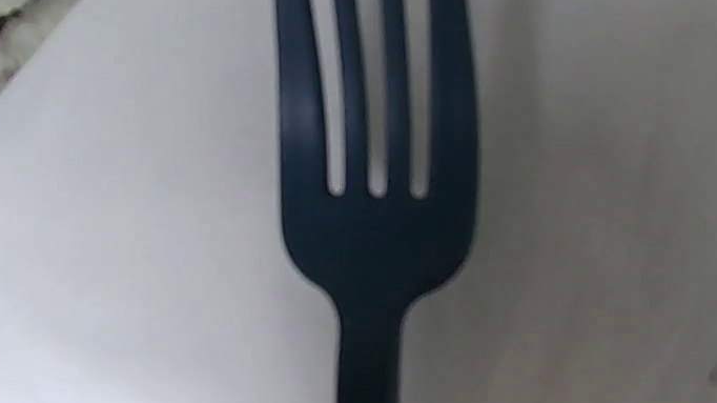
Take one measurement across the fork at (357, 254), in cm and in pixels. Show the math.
True size ≈ 2.1 cm
Edges: (292, 257), (468, 250)
Apparent size = √((468 - 292)² + (257 - 250)²) = 176 px
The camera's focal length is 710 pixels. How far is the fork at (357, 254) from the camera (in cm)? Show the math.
Distance from the camera = focal length · true size / apparent size = 710 · 2.1 / 176 = 8.5 cm
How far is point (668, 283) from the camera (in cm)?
8.8
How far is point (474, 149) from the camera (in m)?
0.078
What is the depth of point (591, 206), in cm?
8.8
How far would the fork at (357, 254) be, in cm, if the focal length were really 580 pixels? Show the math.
Distance from the camera = focal length · true size / apparent size = 580 · 2.1 / 176 = 6.9 cm
